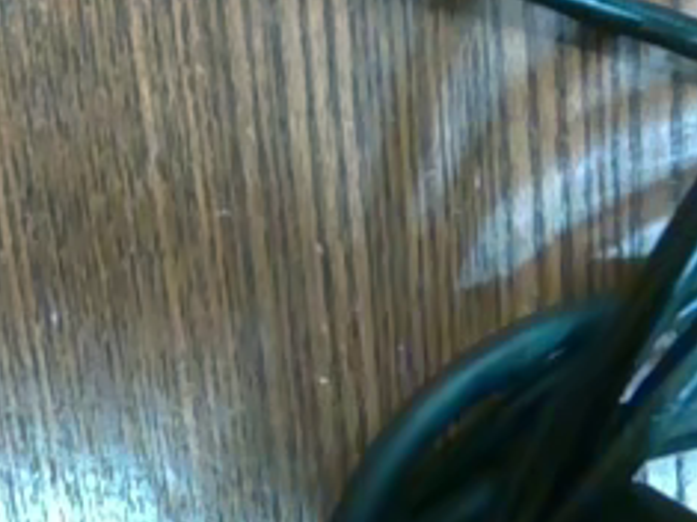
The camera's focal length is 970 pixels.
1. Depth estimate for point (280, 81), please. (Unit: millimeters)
Its depth is about 89 mm.
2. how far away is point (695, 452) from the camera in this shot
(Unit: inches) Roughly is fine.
Looks like 4 in.
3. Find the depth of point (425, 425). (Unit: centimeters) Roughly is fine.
Looks like 9 cm.
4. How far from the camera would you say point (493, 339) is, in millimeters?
Depth: 95 mm.
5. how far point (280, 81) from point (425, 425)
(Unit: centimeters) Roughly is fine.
I'd say 3 cm.
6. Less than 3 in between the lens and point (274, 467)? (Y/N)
N
